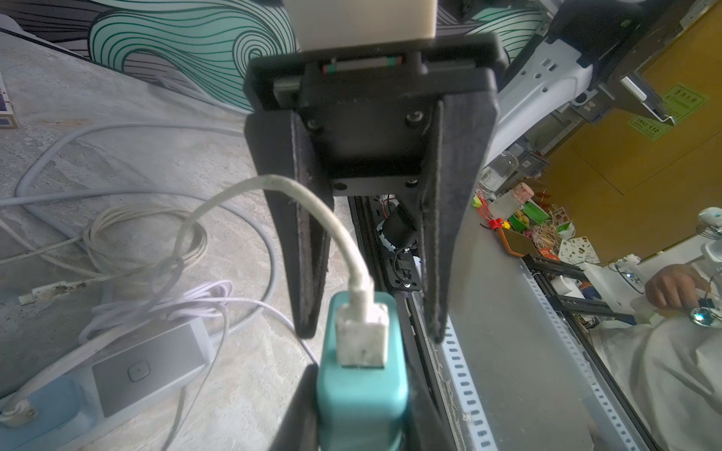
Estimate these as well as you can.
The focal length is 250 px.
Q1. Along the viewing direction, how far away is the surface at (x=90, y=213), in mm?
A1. Approx. 275 mm.

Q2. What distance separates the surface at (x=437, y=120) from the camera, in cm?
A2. Approx. 9.7 cm.

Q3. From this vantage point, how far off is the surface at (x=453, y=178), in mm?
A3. Approx. 95 mm.

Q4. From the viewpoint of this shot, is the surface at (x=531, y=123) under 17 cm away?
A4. No.

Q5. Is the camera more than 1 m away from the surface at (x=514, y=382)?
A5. No.

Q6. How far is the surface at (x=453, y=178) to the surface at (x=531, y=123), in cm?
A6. Approx. 30.6 cm.

